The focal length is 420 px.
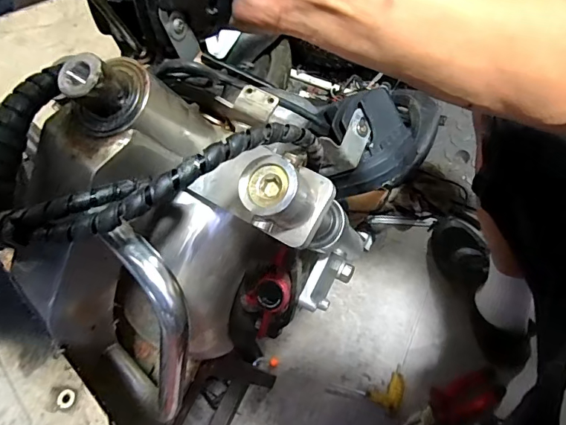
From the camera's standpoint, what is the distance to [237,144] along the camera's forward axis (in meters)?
0.21

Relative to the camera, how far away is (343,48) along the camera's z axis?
0.30m

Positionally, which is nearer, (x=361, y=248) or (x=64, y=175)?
(x=64, y=175)

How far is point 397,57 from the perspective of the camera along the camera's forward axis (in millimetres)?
290

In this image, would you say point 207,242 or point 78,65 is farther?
point 207,242

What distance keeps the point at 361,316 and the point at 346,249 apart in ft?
0.45

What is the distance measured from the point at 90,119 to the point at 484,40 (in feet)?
0.81

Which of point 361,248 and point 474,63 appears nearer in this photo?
point 474,63

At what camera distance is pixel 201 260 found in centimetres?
32.0

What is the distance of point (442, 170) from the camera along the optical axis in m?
0.91

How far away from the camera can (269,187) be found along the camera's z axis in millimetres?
246

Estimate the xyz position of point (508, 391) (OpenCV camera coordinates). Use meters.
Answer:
(0.380, 0.301, 0.702)

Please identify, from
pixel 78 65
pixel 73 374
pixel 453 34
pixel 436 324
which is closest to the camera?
pixel 78 65

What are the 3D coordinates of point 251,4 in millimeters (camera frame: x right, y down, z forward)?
(-21, -139, 280)

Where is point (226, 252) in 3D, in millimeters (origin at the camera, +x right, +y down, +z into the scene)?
(-41, 30, 325)

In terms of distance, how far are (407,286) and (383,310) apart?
0.223ft

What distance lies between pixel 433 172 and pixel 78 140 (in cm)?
79.9

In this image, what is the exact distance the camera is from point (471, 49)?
273 mm

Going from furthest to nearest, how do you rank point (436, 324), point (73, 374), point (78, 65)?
1. point (436, 324)
2. point (73, 374)
3. point (78, 65)

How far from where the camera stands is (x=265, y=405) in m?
0.78

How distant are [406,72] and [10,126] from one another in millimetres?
249

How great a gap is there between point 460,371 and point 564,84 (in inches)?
24.33

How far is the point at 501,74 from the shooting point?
27.8 cm
